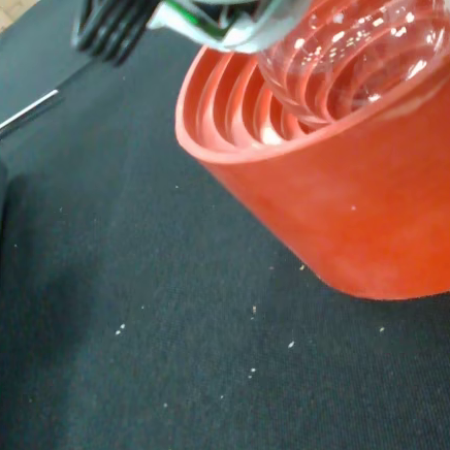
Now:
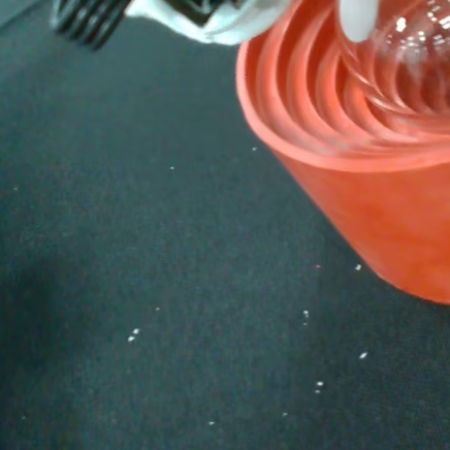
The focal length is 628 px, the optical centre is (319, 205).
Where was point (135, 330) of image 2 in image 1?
[122, 325]
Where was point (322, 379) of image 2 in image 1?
[256, 366]
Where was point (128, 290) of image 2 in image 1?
[125, 292]
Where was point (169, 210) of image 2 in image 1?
[168, 223]
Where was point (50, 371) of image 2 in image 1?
[55, 361]
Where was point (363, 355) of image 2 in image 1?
[291, 344]
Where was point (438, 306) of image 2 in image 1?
[358, 299]
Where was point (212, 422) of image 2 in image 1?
[166, 404]
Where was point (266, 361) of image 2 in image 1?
[216, 351]
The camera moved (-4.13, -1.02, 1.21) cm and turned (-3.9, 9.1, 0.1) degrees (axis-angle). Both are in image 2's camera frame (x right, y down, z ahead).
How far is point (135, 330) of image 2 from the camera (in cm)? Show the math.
In image 1: (122, 325)
Lens distortion: small
Corrected for the turn = (122, 325) rotated by (3.9, -9.1, -0.1) degrees = (9, 288)
Disparity in x = 9 − 135 = -126 px
Pixels from centre = 9 − 319 = -310 px
Depth = (focal length × move right − pixels from centre × move ahead) ÷ disparity = (628 × (-4.13) − (-310) × 1.21) ÷ (-126) = (-2593.64 − (-375.1)) ÷ (-126) = -2218.54 ÷ (-126) = 17.6 cm
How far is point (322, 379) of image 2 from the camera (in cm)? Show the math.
In image 1: (256, 366)
Lens distortion: small
Corrected for the turn = (256, 366) rotated by (3.9, -9.1, -0.1) degrees = (155, 325)
Disparity in x = 155 − 322 = -167 px
Pixels from centre = 155 − 319 = -164 px
Depth = (focal length × move right − pixels from centre × move ahead) ÷ disparity = (628 × (-4.13) − (-164) × 1.21) ÷ (-167) = (-2593.64 − (-198.44)) ÷ (-167) = -2395.2 ÷ (-167) = 14.3 cm
